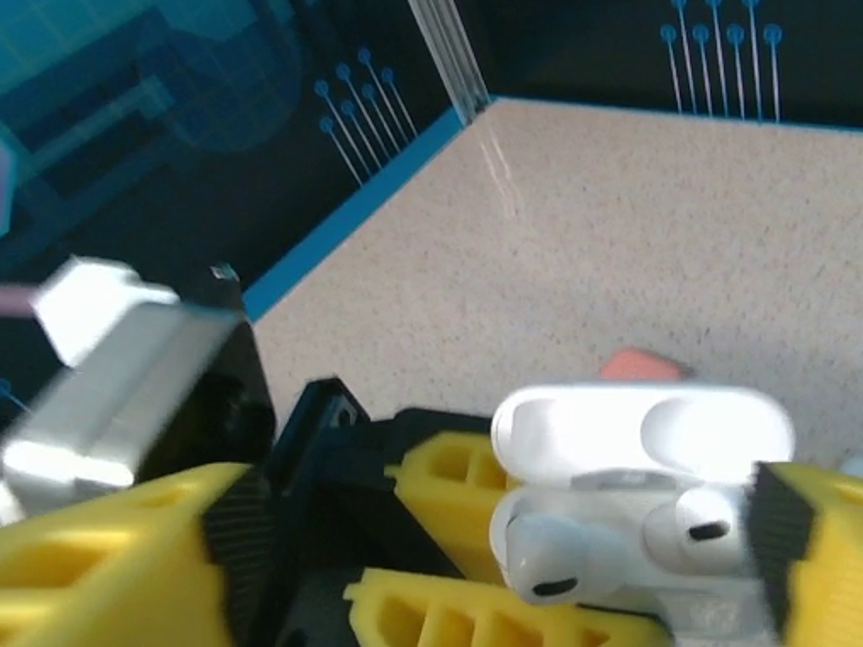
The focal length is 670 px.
Operator: Horizontal and vertical move so the jaws point at the white earbud @ (693, 535), in centimetres? Tell me briefly.
Robot: 4 cm to the right and 3 cm down, roughly.
Operator: Is the white earbud @ (693, 535) still farther away than 3.8 cm along the line the tool tip is pointing? (Y/N)
Robot: N.
